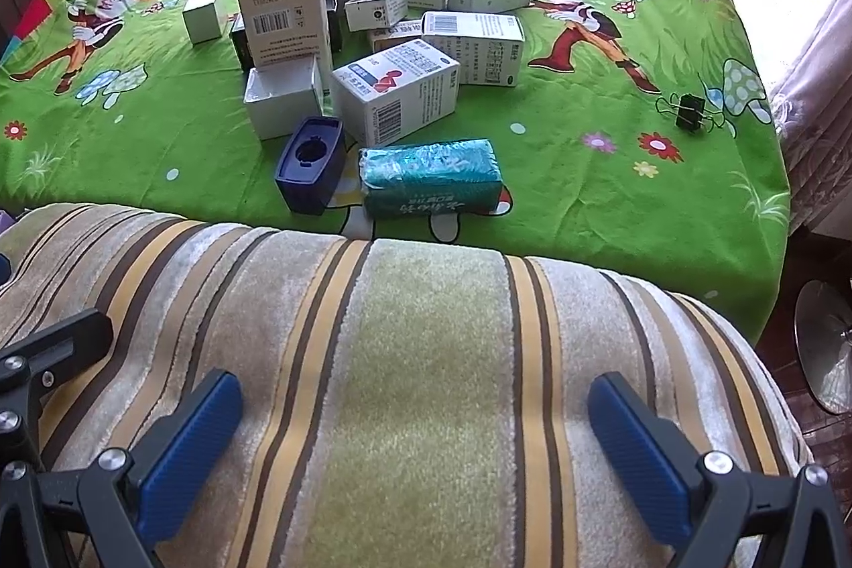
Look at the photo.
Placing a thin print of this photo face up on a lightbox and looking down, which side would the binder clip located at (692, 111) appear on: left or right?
right
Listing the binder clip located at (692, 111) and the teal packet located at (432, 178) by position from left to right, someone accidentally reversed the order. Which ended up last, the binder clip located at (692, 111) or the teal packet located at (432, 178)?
the teal packet
